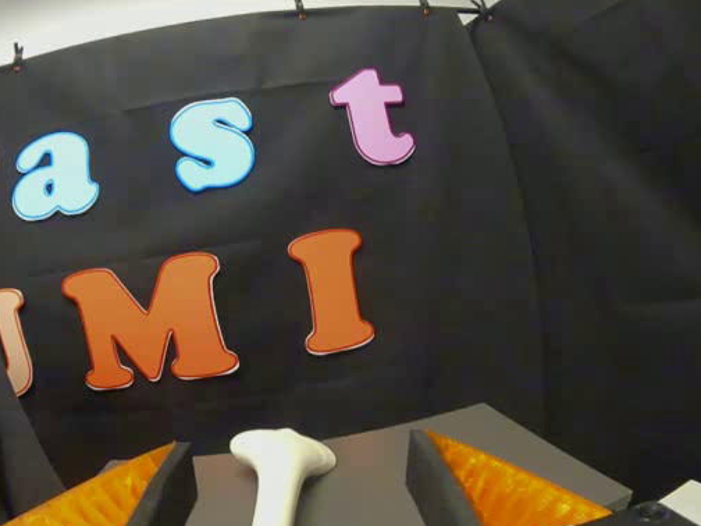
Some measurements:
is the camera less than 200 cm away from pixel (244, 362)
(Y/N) Y
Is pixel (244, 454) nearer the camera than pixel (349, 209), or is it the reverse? Going with pixel (244, 454).
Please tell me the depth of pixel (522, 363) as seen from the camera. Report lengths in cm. It's about 117.0 cm away.
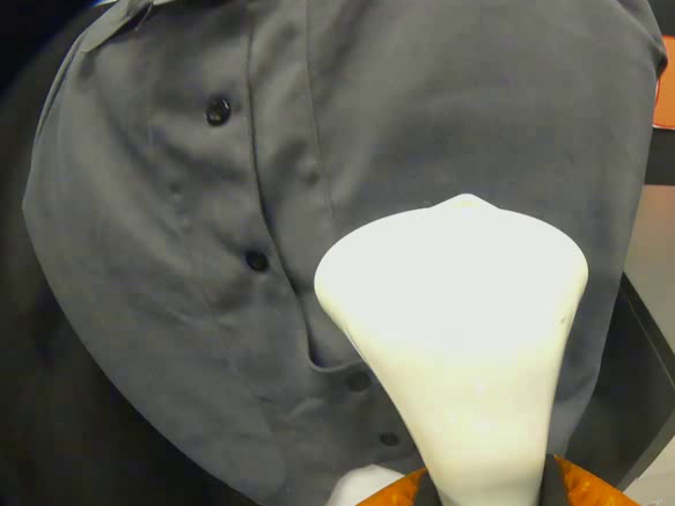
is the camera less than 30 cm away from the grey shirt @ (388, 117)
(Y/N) Y
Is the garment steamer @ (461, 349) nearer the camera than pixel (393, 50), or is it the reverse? Going with the garment steamer @ (461, 349).
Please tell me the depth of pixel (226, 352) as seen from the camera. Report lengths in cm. It's about 24.7 cm away.
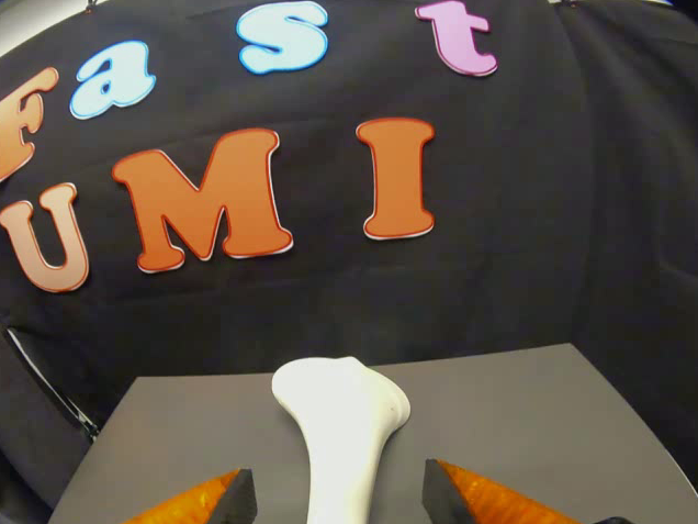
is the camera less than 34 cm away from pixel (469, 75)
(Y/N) N
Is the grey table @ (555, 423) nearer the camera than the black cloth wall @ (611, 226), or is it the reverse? Going with the grey table.
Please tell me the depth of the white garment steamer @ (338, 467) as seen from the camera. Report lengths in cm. It's about 19.5 cm away.
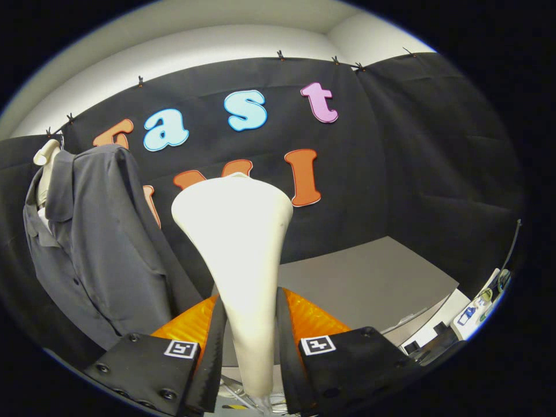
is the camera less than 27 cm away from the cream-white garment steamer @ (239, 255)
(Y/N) Y
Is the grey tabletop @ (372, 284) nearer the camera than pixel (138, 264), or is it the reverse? Going with pixel (138, 264).
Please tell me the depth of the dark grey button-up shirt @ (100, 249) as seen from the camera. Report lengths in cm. It's about 20.0 cm away.
